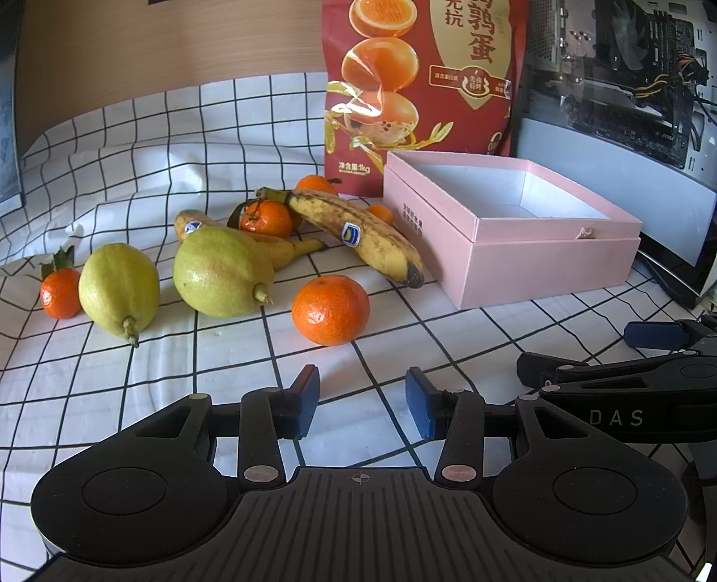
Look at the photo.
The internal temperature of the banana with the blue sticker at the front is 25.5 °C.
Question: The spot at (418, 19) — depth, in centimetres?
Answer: 28.2 centimetres

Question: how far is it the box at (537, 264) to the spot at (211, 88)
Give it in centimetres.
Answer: 42.0 centimetres

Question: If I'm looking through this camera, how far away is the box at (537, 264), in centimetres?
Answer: 21.2 centimetres

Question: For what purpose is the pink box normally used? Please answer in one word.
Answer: Storage

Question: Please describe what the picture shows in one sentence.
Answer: A robotic gripper faces a table covered with a white checked cloth, on which there are bananas, small orange citrus fruits, greenish-yellow pear-like fruits, a pink box and a red package.

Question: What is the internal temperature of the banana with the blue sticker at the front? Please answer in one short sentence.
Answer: The internal temperature of the banana is 25.5 °C.

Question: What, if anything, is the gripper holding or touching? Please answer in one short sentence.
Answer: The gripper is not holding or touching any object.

